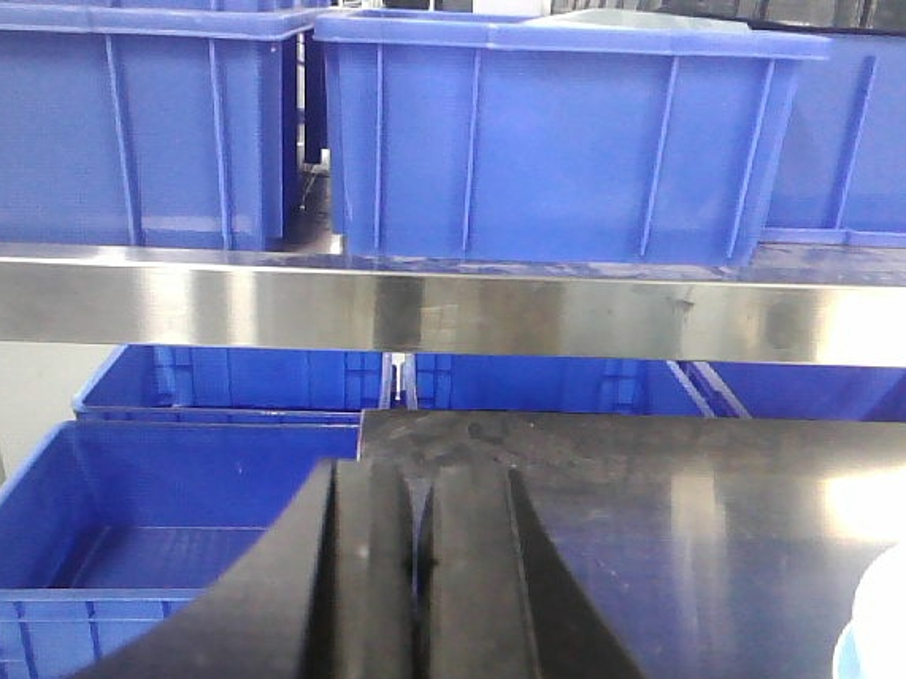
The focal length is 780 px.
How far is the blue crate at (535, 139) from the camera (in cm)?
56.0
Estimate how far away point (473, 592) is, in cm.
8.7
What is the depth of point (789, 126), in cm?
64.9
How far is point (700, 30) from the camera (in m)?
0.518
